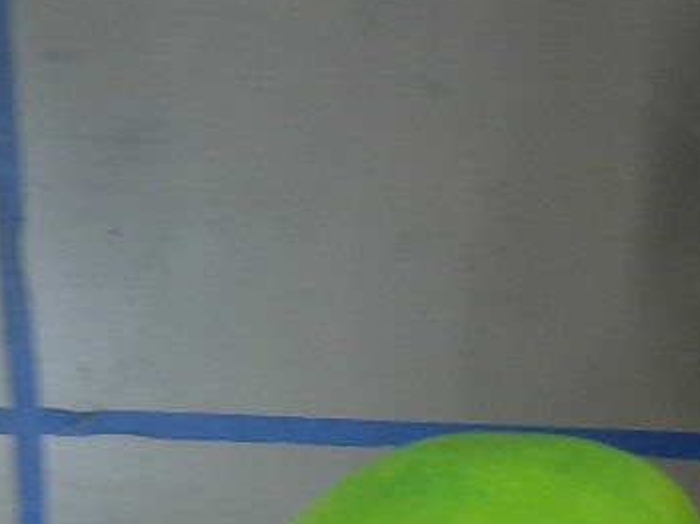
[request] camera to the spot at pixel 367,523 distance pls
(Unit: cm) No need to be exact. Just the number.
[reply] 14
[request] depth of the spot at pixel 102,152
(Unit: cm) No need to be exact. Just the number.
[reply] 29
[request] please estimate depth for the spot at pixel 178,431
(Unit: cm) No need to be exact. Just the number.
[reply] 31
[request] Tell me how far into the scene the spot at pixel 473,120 sits, measured from the camera. (Unit: cm) No need to be exact. Just the number.
[reply] 28
[request] Could you estimate how far the spot at pixel 699,258 is from the camera, in cm? No need to be exact. Just the number.
[reply] 28
[request] Estimate the distance from the camera to the spot at pixel 328,265. (Unit: cm) No need to be exact. Just the number.
[reply] 29
[request] How far is the spot at pixel 212,122 from me, looking through this camera, in cm? No need to be exact. Just the number.
[reply] 29
